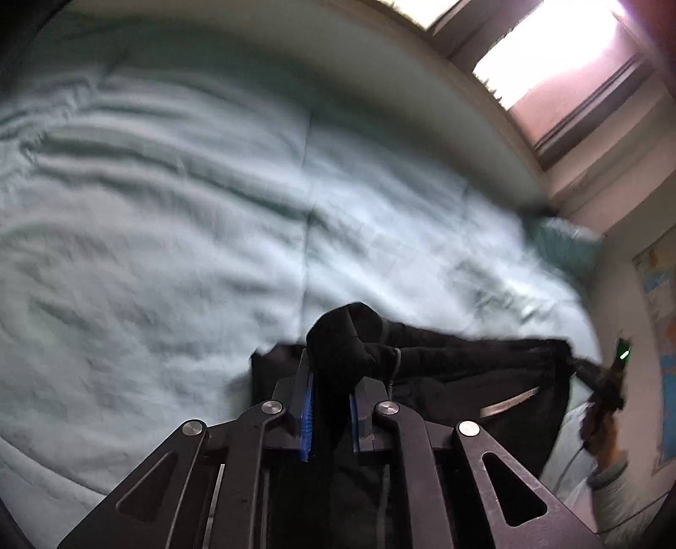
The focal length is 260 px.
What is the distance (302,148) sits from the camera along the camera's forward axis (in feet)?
1.091

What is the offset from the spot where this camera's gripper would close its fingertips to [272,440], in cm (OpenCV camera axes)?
(-1.8, 1.2, -6.4)

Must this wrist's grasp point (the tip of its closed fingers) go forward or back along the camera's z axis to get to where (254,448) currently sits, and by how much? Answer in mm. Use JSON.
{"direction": "back", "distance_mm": 73}

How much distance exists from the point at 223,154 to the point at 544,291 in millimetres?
851

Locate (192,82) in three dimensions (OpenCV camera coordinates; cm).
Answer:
(-21.8, -31.3, 26.3)

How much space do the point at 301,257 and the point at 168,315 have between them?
141 mm

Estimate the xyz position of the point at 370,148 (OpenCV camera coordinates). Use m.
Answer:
(0.067, -0.244, 0.414)

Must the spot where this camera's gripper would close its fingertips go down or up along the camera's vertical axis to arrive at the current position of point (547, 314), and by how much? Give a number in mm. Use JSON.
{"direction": "down", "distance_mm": 50}

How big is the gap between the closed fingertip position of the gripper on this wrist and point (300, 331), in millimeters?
99

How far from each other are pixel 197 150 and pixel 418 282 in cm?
33.4

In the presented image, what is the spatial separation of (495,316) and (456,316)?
0.488 ft

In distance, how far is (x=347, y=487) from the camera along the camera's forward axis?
0.144 meters

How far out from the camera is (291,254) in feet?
0.841

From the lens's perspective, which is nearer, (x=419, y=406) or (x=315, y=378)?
(x=315, y=378)

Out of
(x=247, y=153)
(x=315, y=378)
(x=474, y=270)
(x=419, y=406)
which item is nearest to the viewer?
(x=315, y=378)

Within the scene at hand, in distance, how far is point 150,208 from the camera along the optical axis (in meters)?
0.191

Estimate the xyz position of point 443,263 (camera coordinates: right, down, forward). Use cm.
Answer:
(18.9, -3.7, 41.5)

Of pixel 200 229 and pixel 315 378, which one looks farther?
pixel 200 229

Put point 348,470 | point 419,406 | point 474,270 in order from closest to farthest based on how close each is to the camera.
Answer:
1. point 348,470
2. point 419,406
3. point 474,270

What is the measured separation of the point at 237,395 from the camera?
17.4 centimetres

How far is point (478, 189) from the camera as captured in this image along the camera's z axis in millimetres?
569

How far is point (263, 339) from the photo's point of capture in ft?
0.671

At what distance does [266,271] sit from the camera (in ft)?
0.765

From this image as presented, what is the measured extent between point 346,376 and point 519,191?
2.870 feet

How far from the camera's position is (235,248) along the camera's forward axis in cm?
22.5

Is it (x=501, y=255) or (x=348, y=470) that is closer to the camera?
(x=348, y=470)

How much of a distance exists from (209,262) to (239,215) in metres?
0.063
